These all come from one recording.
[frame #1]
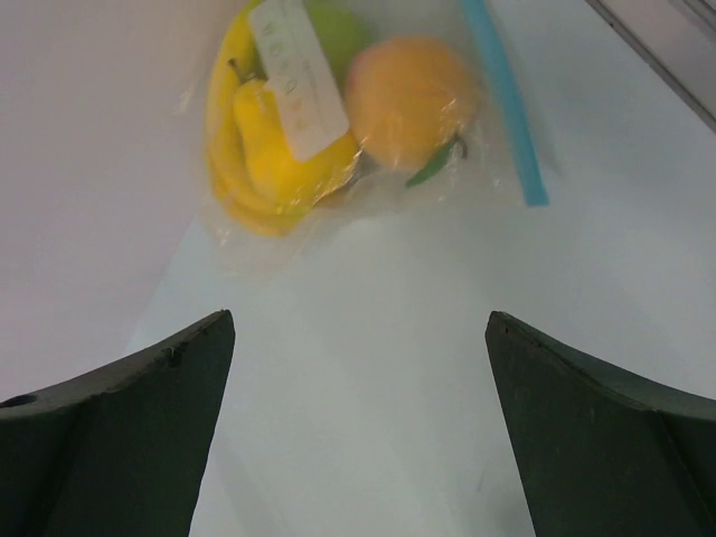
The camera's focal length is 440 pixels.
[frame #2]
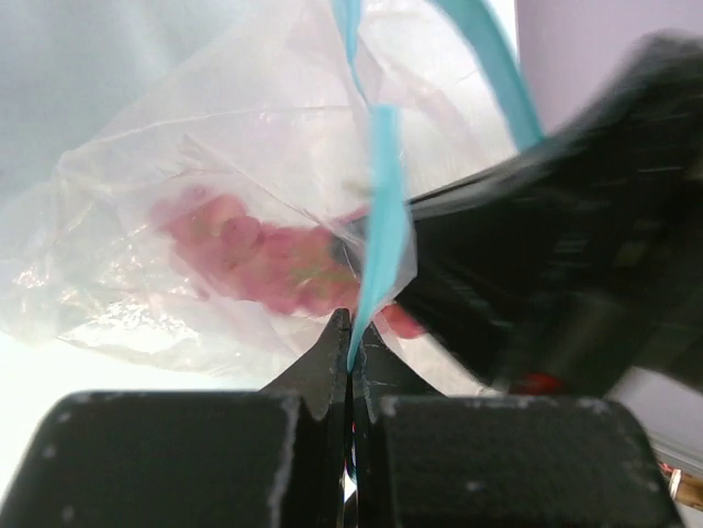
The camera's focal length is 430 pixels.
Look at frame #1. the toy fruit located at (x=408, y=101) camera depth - 25.3 centimetres
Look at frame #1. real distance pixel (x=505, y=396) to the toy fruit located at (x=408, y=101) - 18.3 centimetres
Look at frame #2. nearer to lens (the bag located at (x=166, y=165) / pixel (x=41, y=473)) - pixel (x=41, y=473)
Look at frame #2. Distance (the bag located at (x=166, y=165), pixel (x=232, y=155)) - 3.9 centimetres
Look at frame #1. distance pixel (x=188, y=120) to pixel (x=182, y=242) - 21.3 centimetres
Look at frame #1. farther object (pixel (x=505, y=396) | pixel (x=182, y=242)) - pixel (x=182, y=242)
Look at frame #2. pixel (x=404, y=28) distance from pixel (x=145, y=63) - 20.8 centimetres
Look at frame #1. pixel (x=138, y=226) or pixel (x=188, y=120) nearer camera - pixel (x=188, y=120)
